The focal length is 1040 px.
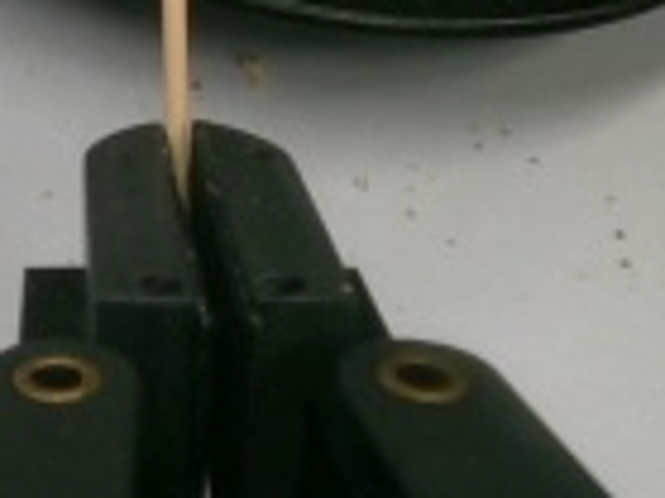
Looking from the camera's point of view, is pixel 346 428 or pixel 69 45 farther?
pixel 69 45

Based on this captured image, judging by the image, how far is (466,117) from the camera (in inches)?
7.32

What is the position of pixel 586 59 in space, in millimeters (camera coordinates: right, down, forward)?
(44, -35, 202)

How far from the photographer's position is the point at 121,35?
173 millimetres

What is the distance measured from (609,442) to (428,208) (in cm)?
4.2

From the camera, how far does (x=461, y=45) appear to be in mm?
194

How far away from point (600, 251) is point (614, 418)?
0.028m

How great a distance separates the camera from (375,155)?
0.576 ft

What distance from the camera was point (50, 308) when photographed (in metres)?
0.084

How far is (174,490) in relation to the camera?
0.080 m

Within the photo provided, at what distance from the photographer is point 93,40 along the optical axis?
17.1 centimetres

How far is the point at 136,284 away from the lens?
0.078 metres

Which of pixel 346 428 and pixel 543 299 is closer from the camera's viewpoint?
pixel 346 428

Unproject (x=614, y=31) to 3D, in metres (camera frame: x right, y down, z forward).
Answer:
(0.050, -0.041, 0.208)

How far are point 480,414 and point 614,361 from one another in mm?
102

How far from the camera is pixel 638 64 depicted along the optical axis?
20.4 cm

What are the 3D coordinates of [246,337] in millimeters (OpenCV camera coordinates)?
(-7, 6, 77)

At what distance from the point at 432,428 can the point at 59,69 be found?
0.116 meters

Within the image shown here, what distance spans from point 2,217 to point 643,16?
5.07 inches

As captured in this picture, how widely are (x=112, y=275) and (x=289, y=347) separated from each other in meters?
0.014

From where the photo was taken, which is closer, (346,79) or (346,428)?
(346,428)
